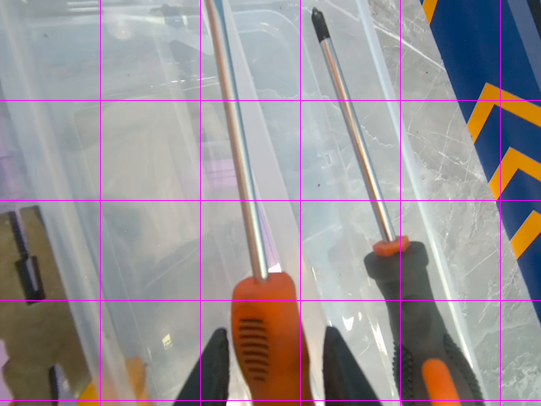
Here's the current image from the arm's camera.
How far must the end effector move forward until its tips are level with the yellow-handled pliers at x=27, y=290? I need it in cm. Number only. 1.2
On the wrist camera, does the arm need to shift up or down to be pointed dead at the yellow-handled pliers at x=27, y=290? up
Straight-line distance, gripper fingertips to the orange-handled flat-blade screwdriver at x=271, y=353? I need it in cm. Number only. 1.0
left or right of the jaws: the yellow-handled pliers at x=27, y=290 left
